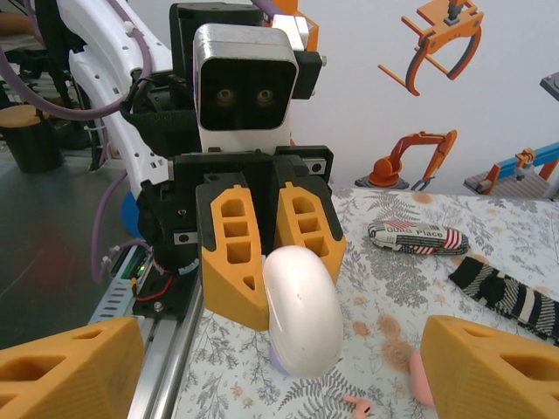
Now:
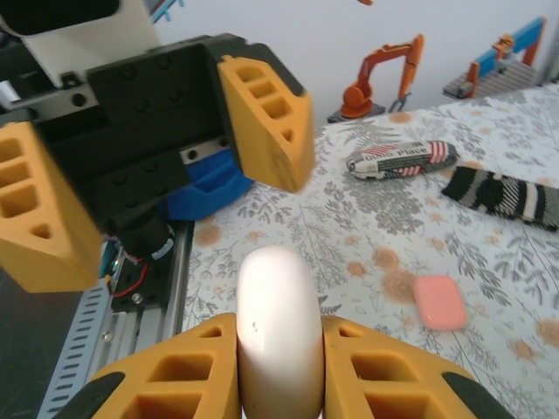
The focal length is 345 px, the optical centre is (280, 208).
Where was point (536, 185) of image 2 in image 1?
[535, 292]
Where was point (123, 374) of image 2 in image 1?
on the gripper
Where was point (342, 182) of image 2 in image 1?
[361, 244]
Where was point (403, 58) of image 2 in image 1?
[435, 145]
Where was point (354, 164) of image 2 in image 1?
[375, 232]
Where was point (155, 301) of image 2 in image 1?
[174, 313]
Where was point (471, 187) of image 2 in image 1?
[476, 279]
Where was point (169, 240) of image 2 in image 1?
[196, 260]
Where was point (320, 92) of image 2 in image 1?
[354, 156]
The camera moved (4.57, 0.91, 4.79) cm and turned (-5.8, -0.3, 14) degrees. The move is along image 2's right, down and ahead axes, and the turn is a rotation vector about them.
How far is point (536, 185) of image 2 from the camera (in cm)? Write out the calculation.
In image 1: (535, 292)
Lens distortion: small
Corrected for the turn = (535, 292) rotated by (5.8, 0.3, -14) degrees = (544, 193)
Shift in x = 544 − 536 = 8 px, too small to triangulate
Depth by eye ≈ 45.1 cm
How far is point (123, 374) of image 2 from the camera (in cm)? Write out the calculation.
In image 1: it moves with the camera, so can't triangulate
Depth by eye ≈ 6.3 cm
